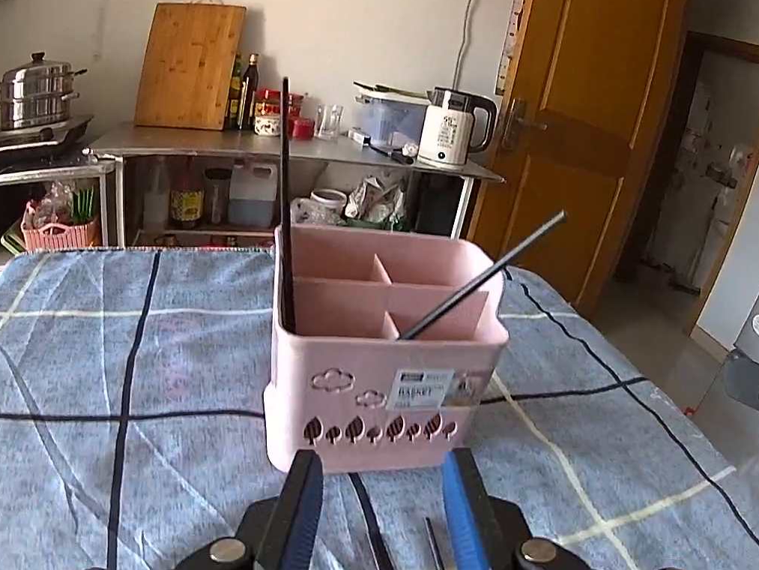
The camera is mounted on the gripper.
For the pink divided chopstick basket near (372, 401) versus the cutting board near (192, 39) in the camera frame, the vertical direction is down.
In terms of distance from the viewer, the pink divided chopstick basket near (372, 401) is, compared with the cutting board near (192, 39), closer.
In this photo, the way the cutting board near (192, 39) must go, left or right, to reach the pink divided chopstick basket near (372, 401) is right.
